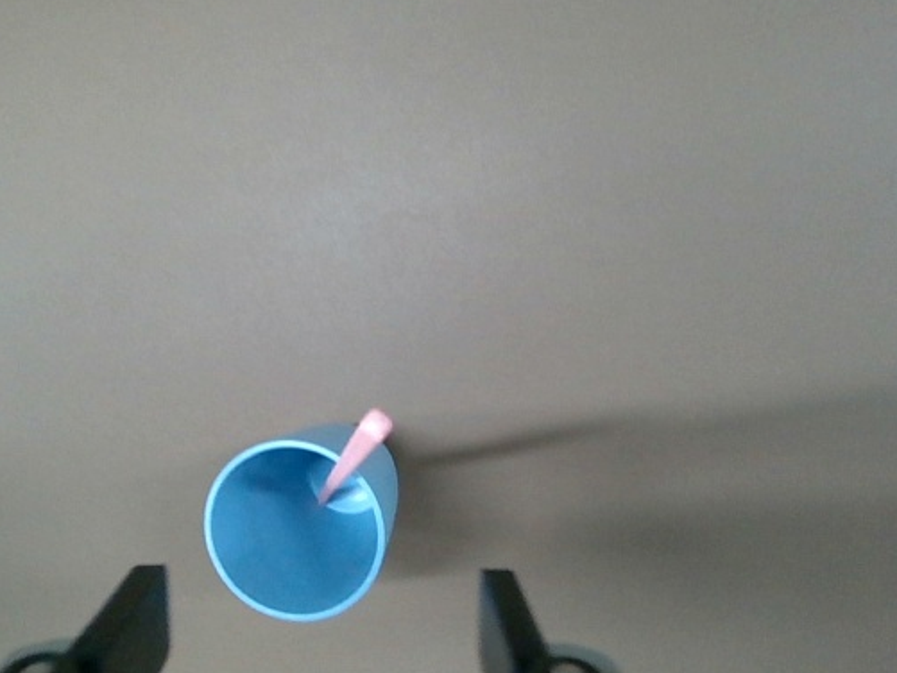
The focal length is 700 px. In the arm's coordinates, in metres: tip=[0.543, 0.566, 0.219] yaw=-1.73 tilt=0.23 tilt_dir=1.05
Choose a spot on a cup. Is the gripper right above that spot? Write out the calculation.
Cup: pixel (296, 532)
Going straight down, the gripper lands at: (439, 439)
Gap right in the picture: about -0.071 m
Gap up in the picture: about -0.045 m
Picture right, in the arm's axes = (cos(yaw), sin(yaw)) = (cos(-1.73), sin(-1.73)) = (-0.159, -0.987)
Picture up, in the arm's axes = (-sin(yaw), cos(yaw)) = (0.987, -0.159)
Move = gap right * picture right + gap up * picture up = -0.071 * (-0.159, -0.987) + (-0.045) * (0.987, -0.159) = (-0.033, 0.077) m
Target = tip + move = (0.543, 0.566) + (-0.033, 0.077) = (0.510, 0.643) m
Length of the move = sqrt((-0.033)^2 + 0.077^2) = 0.084 m
Lined up (within 0.02 m)? 0.084 >= 0.02, so no
